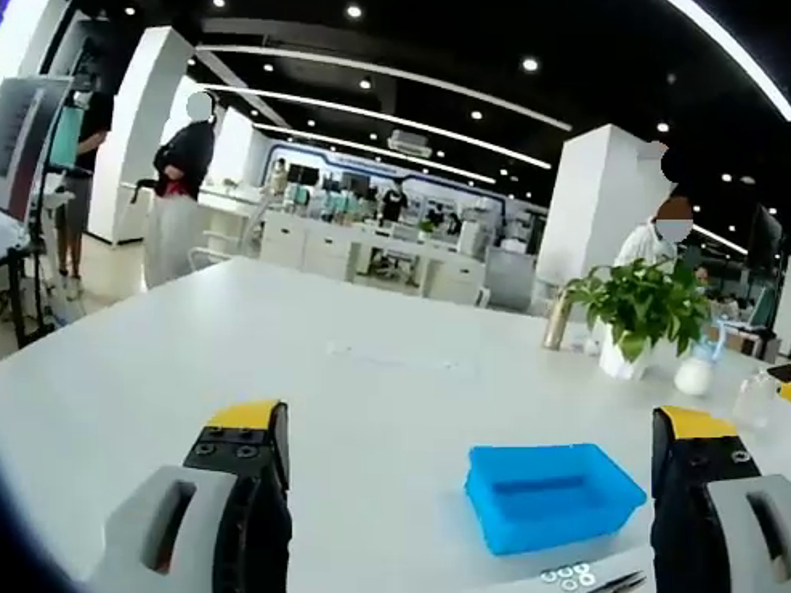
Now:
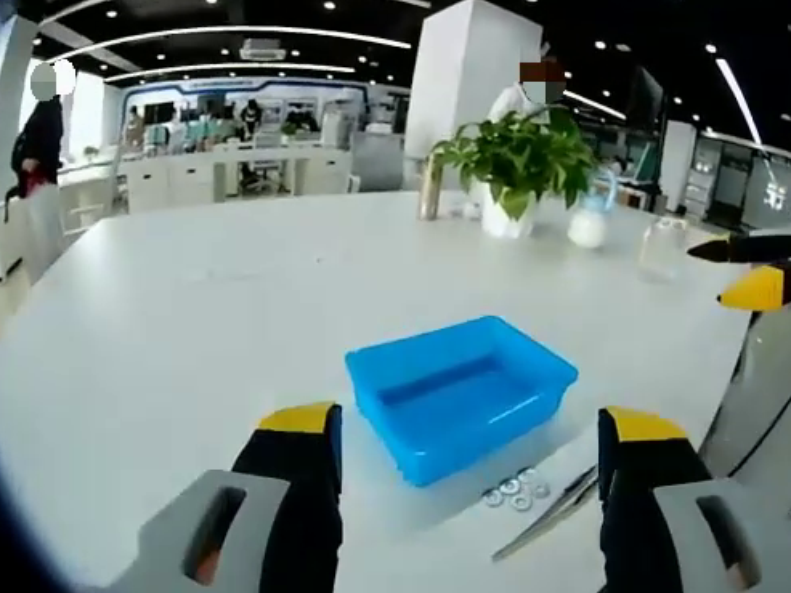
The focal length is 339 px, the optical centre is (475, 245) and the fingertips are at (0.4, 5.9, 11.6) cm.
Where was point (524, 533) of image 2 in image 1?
out of view
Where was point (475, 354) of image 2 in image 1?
[571, 472]
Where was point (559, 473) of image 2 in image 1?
[606, 571]
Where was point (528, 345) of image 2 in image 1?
[613, 470]
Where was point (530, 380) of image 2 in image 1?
[607, 498]
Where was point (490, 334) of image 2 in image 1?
[586, 457]
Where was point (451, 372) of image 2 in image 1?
[550, 481]
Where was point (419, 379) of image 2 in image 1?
[525, 480]
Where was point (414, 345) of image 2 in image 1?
[527, 454]
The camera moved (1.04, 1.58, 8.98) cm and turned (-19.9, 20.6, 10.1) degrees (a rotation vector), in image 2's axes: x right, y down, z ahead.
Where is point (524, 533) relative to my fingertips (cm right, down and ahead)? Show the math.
Match in image 1: out of view, so can't triangulate
Depth by eye ≈ 16.8 cm
Right of the camera ≈ 3.4 cm
Down from the camera ≈ 19.8 cm
Offset = (right, down, depth) − fingertips = (3.4, 19.8, 16.8) − (0.4, 5.9, 11.6) = (3.0, 13.9, 5.2) cm
If I closed now, would that point be between the fingertips? no
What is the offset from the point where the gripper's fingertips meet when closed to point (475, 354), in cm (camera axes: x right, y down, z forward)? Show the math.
Match in image 1: (571, 472)
Lens distortion: too large to triangulate
Depth by eye ≈ 34.6 cm
Right of the camera ≈ 0.1 cm
Down from the camera ≈ 11.6 cm
Offset = (right, down, depth) − fingertips = (0.1, 11.6, 34.6) − (0.4, 5.9, 11.6) = (-0.3, 5.7, 23.0) cm
If I closed now, would that point be between the fingertips? no
